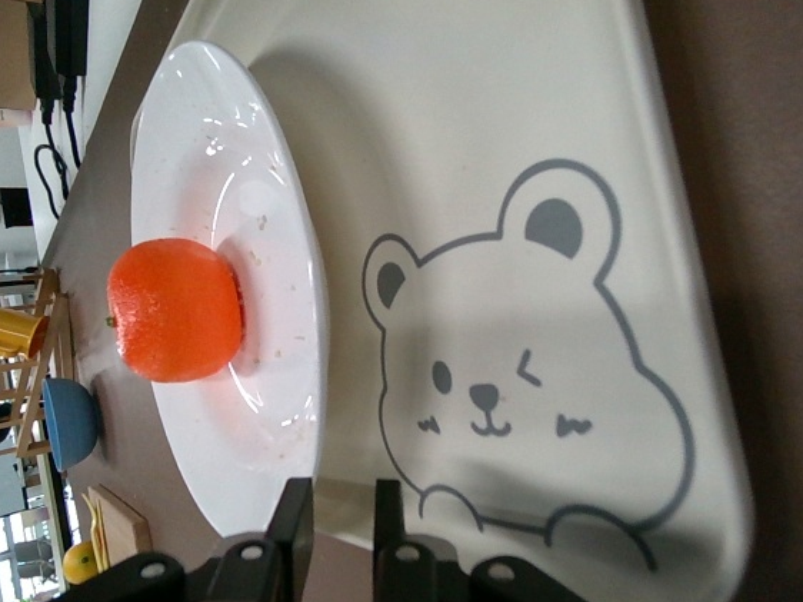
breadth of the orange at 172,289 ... 2.4 inches
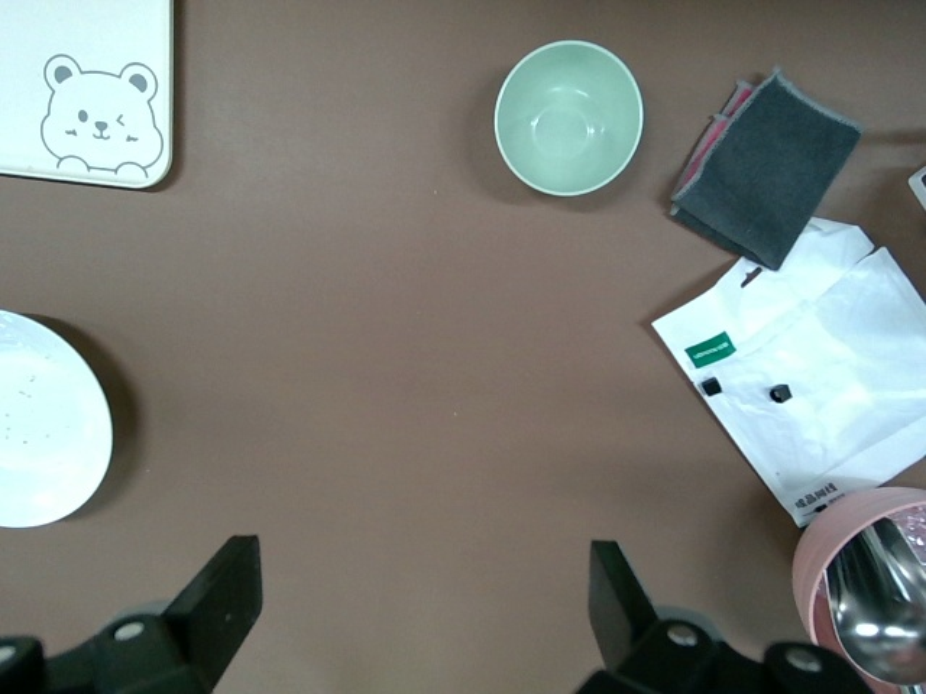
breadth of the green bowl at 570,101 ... 4.8 inches
